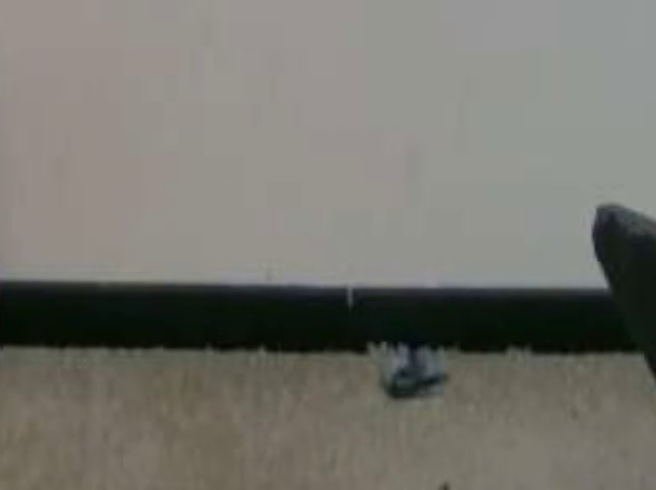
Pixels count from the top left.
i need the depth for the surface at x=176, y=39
Approximately 681 millimeters.
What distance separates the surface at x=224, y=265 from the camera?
I'd estimate 771 millimeters.
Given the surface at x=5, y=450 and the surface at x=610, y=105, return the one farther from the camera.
The surface at x=610, y=105, I'd say.
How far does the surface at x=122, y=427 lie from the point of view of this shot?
Around 701 millimeters.
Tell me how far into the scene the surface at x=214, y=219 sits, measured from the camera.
Depth: 751 millimeters.
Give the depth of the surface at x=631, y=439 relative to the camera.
773 millimeters or so.
